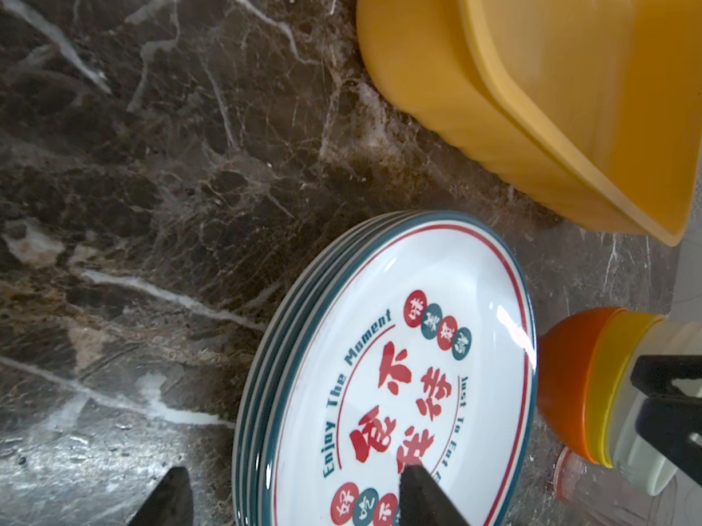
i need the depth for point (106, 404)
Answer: Maybe 12.9 cm.
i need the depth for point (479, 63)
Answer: Maybe 14.6 cm.
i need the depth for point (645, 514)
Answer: Maybe 36.3 cm.
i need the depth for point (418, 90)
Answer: Maybe 18.1 cm.
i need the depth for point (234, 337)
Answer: Maybe 16.3 cm.
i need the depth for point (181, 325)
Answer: Maybe 14.6 cm.
